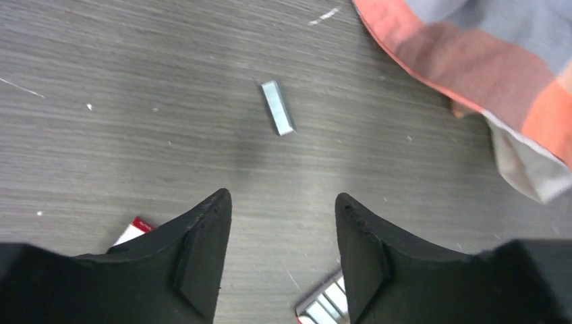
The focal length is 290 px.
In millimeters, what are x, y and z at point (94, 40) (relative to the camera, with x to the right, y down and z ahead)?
(-110, -71, 166)

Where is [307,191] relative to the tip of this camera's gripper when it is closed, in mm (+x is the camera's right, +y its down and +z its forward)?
(19, 3, 70)

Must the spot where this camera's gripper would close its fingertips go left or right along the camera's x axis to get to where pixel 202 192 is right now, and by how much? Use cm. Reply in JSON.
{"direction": "left", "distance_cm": 5.4}

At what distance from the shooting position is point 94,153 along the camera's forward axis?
178 mm

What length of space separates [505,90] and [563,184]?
4.33 inches

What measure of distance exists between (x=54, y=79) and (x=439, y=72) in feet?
0.719

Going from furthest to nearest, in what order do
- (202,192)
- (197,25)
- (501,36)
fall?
1. (202,192)
2. (197,25)
3. (501,36)

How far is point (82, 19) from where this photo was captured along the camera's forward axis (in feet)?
0.533

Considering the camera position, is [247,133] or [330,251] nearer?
[247,133]

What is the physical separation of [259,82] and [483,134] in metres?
0.200

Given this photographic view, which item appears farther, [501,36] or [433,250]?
[501,36]

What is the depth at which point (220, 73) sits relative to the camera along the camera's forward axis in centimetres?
18.7

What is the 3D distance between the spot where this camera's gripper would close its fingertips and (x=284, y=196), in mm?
66

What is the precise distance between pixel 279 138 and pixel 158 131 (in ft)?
0.262

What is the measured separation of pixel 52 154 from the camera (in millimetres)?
172

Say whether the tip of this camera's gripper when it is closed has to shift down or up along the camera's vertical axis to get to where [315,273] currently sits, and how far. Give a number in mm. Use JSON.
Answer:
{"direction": "down", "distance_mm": 71}

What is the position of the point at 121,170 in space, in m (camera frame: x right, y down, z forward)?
(-0.104, 0.004, 0.184)

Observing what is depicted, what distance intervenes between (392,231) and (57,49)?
0.197 metres

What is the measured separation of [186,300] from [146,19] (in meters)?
0.161

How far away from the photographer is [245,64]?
19.0 cm

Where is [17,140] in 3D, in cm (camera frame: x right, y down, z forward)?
(-15.5, -1.3, 16.6)

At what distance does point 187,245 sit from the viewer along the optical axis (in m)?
0.084

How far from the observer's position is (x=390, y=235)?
8.8 cm

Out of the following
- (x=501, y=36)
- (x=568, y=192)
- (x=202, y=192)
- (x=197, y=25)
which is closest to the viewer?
(x=501, y=36)

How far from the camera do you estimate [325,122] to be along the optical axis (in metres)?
0.212

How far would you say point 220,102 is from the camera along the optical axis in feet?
0.625
